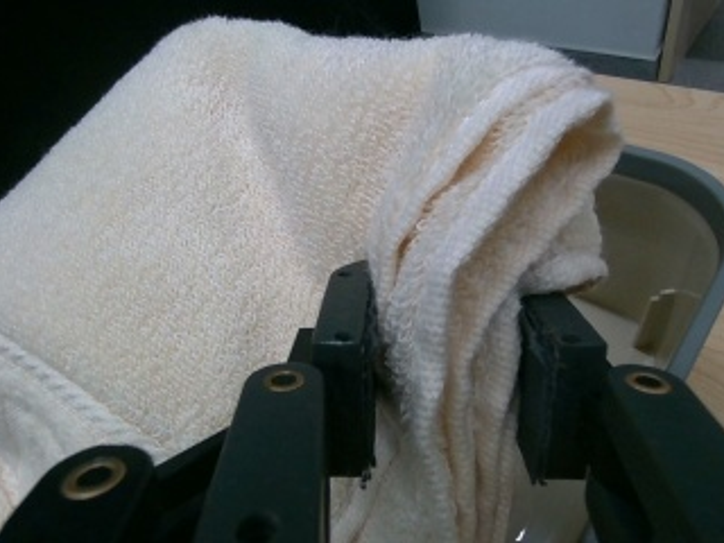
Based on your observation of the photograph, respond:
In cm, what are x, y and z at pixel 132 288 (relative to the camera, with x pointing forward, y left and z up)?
(12.3, 5.6, -0.4)

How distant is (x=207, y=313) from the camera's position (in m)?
0.117

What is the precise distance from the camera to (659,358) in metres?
0.194

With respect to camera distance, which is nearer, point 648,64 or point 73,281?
point 73,281

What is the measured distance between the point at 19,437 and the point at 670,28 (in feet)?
4.604

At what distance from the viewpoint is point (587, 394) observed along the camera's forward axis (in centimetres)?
7.3

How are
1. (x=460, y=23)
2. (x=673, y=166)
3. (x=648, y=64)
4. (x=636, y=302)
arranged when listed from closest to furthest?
(x=673, y=166) < (x=636, y=302) < (x=648, y=64) < (x=460, y=23)

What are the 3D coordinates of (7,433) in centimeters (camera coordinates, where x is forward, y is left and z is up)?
(11.6, 8.0, -3.7)

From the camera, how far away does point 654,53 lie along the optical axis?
115.6cm

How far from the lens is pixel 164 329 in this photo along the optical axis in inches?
4.61

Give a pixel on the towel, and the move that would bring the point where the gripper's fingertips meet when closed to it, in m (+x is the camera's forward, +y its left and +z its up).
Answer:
(175,227), offset (0.016, 0.063, 0.018)

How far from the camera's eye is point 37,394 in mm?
110

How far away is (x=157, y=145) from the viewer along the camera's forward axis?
0.135 m

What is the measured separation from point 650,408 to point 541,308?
0.026 metres

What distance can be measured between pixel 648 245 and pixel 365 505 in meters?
0.151

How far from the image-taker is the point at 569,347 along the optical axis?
71mm

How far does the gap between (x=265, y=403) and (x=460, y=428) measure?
34mm

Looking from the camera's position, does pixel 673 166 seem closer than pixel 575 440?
No
